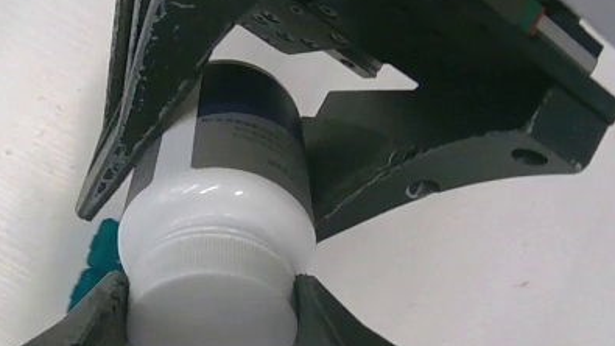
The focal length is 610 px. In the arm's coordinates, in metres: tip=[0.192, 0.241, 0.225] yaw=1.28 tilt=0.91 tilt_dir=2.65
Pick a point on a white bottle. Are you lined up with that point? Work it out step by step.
White bottle: at (215, 240)
Where the gripper would land, going straight down: (214, 289)
Error right in the image ≈ -0.005 m
Error up in the image ≈ 0.013 m
Image right, in the arm's axes = (cos(yaw), sin(yaw)) = (cos(1.28), sin(1.28)) = (0.287, 0.958)
Image up, in the arm's axes = (-sin(yaw), cos(yaw)) = (-0.958, 0.287)
Move = error right × image right + error up × image up = -0.005 × (0.287, 0.958) + 0.013 × (-0.958, 0.287) = (-0.014, -0.001) m
Goal = tip + move = (0.192, 0.241) + (-0.014, -0.001) = (0.178, 0.240) m
Distance to move = √((-0.014)² + (-0.001)²) = 0.014 m
Lined up (within 0.02 m)? 0.014 < 0.02, so yes
